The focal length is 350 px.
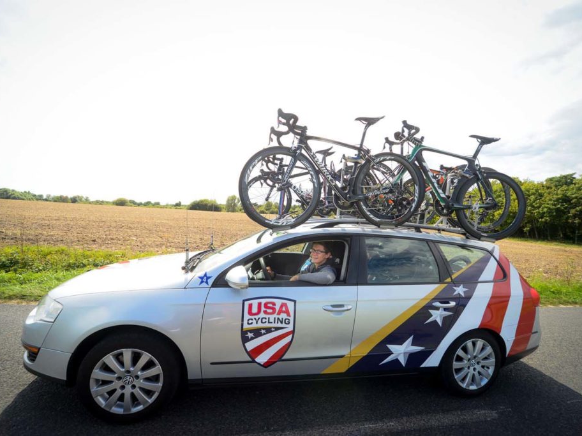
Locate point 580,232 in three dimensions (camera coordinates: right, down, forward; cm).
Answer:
(3620, 180, 4396)

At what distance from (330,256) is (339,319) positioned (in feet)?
2.39

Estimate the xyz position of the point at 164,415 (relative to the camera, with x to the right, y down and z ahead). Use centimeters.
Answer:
(-100, 157, 275)

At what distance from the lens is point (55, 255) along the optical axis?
28.0ft

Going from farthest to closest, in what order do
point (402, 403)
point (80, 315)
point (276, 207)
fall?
point (276, 207) → point (402, 403) → point (80, 315)

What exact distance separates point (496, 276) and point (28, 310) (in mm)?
6215

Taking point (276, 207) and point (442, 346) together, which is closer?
point (442, 346)

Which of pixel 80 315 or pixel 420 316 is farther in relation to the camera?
pixel 420 316

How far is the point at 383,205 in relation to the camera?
434 centimetres

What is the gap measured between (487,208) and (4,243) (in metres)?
14.9

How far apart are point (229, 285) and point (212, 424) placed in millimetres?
1059

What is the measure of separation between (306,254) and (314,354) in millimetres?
1558

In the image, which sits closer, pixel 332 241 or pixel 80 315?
pixel 80 315

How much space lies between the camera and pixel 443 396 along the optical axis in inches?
131

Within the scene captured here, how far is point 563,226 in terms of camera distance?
45227mm

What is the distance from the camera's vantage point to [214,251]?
389cm

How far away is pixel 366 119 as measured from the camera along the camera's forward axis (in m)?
4.29

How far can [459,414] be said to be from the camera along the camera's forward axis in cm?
303

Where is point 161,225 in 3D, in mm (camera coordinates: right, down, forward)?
(-8923, 509, 23967)

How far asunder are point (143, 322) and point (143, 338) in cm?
13

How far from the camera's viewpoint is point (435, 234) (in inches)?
144

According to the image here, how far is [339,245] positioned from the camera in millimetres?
3572

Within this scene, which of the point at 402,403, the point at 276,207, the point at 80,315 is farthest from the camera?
the point at 276,207
